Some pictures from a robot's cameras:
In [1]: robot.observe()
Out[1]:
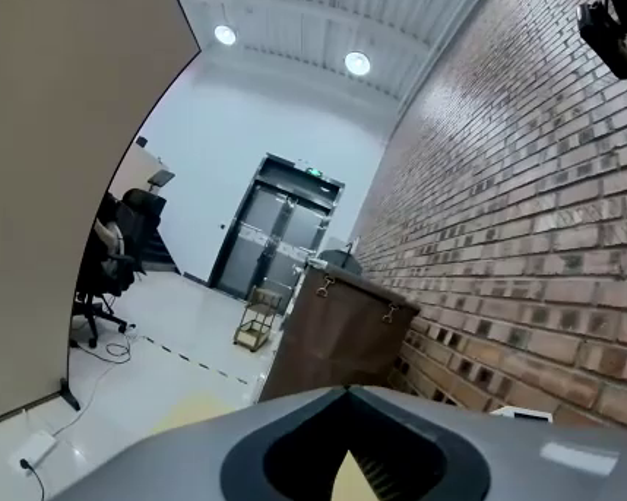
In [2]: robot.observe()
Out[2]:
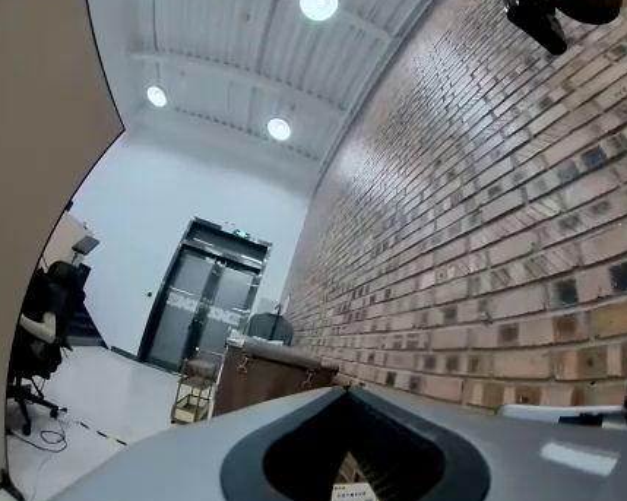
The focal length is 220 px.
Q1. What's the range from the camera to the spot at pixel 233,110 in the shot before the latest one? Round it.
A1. Around 16 feet.

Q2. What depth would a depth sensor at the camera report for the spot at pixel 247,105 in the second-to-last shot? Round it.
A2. Around 16 feet.

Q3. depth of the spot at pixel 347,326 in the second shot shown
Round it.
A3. Around 3 feet.

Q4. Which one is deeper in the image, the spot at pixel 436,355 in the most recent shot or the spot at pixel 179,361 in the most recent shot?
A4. The spot at pixel 179,361 in the most recent shot.

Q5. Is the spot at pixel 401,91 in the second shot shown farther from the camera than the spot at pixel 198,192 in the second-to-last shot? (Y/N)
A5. N.

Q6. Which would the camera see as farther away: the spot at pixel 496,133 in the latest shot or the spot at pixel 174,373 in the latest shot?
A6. The spot at pixel 174,373 in the latest shot.

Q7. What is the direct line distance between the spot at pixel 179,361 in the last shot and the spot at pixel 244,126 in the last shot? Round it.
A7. Around 19 feet.

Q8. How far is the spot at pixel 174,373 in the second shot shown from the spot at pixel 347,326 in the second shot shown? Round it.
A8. Around 13 feet.

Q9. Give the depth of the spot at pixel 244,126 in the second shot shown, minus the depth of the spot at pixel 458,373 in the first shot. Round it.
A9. 17 feet.

